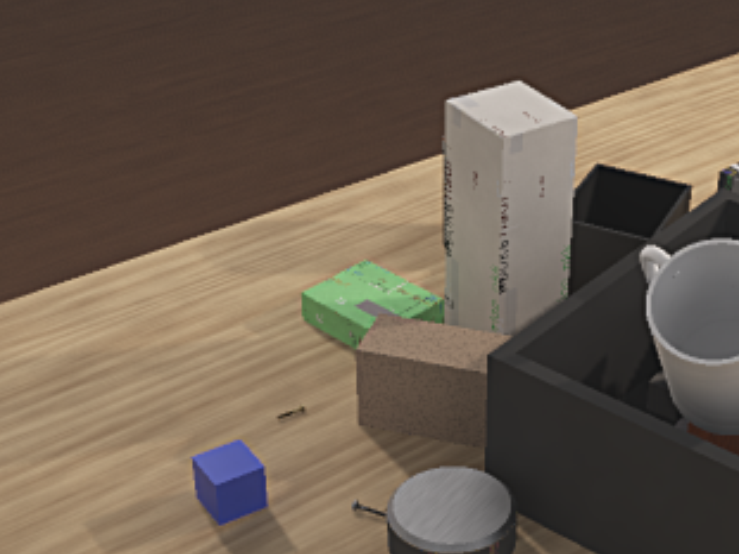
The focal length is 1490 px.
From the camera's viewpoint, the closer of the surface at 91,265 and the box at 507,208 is the box at 507,208.
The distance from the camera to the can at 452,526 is 0.958 metres.
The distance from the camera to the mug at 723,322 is 0.991 metres.
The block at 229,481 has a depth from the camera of 1.007 metres.
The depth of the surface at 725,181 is 1.233 metres.
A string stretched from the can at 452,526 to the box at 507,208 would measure 0.240 metres.
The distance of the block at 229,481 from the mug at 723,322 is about 0.345 metres.
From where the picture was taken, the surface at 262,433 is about 1.104 metres away.
